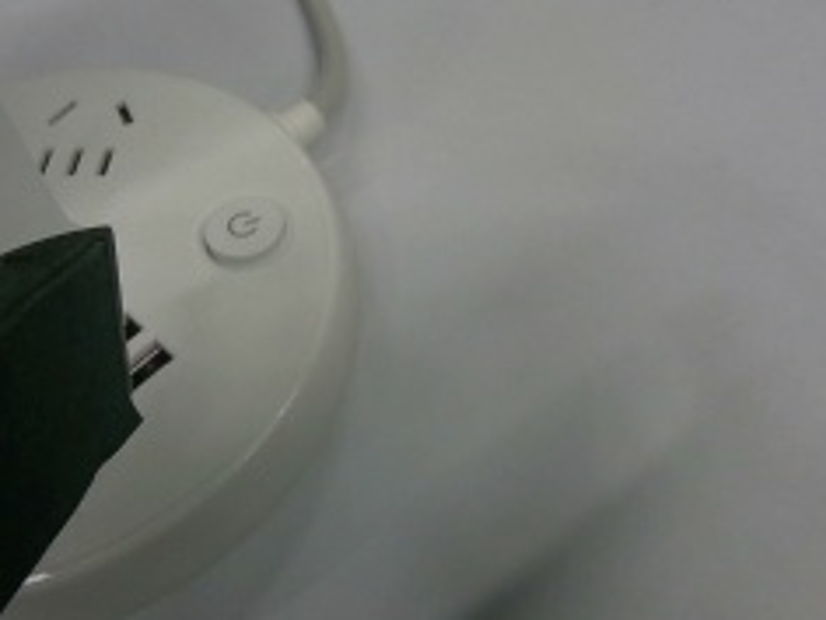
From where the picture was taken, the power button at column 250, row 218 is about 14.9 centimeters away.
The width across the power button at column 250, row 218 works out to 1.5 centimeters.
